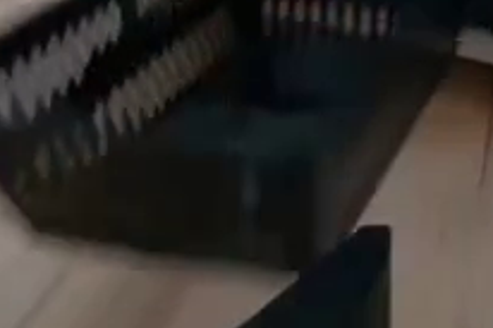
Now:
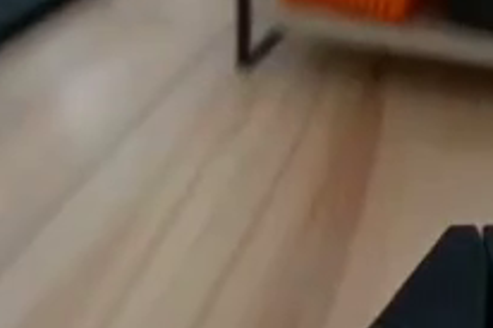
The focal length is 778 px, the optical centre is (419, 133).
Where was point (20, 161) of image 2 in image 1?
out of view
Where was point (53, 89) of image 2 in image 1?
out of view
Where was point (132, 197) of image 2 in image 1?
out of view
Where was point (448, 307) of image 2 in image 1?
on the gripper
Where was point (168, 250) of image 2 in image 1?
out of view
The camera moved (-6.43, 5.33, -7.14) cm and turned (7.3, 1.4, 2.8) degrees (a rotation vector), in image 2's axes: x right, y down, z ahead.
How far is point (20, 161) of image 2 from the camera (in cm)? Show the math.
Same point in image 1: out of view, so can't triangulate
Estimated depth: about 41.2 cm
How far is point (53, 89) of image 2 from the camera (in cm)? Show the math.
Same point in image 1: out of view, so can't triangulate
Estimated depth: about 48.9 cm
